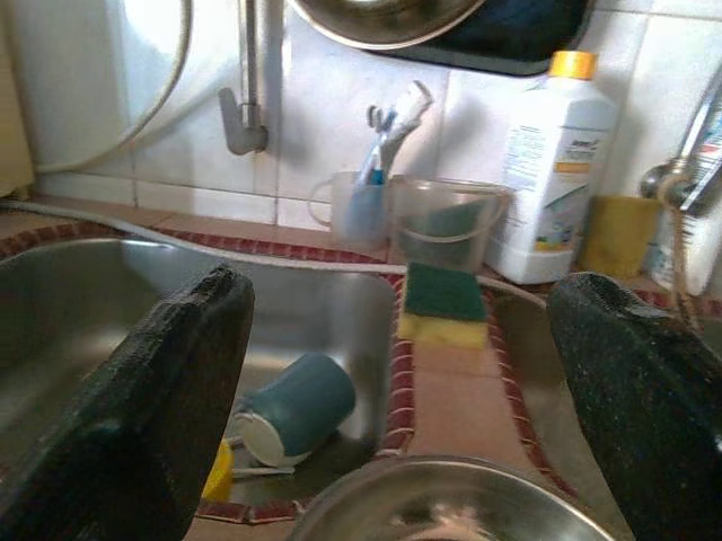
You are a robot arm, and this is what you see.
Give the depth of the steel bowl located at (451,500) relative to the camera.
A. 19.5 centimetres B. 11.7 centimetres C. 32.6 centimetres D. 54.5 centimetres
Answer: A. 19.5 centimetres
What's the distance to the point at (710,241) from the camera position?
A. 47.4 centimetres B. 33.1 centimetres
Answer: A. 47.4 centimetres
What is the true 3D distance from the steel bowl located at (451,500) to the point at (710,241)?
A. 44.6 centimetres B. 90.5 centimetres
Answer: A. 44.6 centimetres
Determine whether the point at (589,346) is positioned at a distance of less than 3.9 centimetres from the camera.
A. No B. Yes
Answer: A. No
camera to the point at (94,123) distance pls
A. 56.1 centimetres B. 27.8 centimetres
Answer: A. 56.1 centimetres
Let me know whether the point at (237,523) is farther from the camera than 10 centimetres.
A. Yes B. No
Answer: A. Yes
